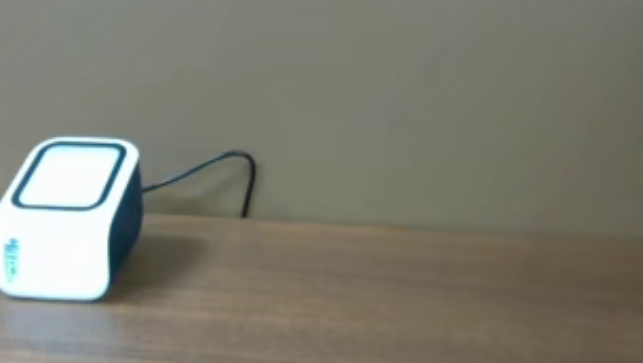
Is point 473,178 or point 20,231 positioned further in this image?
point 473,178

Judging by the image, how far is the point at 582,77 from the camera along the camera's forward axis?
22.43 inches

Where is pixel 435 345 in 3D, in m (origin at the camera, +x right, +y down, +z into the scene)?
(0.076, 0.109, 0.448)

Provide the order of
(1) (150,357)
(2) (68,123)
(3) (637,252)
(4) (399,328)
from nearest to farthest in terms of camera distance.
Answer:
1. (1) (150,357)
2. (4) (399,328)
3. (3) (637,252)
4. (2) (68,123)

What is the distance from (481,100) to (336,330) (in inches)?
9.64

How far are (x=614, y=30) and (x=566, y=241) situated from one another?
0.181 m

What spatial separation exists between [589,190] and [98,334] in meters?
0.425

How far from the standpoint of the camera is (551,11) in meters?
0.556

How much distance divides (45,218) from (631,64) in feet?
1.548

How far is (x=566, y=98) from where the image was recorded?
1.894 feet

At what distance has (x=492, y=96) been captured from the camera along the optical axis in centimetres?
58.4

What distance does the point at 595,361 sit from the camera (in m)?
0.431

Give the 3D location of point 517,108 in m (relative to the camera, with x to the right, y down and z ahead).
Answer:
(0.167, -0.061, 0.585)

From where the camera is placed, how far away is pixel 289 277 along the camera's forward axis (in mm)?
535

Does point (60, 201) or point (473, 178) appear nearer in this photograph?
point (60, 201)

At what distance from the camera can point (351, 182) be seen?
62.5 centimetres

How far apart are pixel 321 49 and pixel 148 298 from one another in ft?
0.817

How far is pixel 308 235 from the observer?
60.6cm

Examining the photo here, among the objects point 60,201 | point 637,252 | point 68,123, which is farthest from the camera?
point 68,123

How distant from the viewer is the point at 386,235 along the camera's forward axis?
0.608 m

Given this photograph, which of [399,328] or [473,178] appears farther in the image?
[473,178]

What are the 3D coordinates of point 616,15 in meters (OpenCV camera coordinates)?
(0.236, -0.131, 0.551)

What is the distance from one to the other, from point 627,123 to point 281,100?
296 millimetres
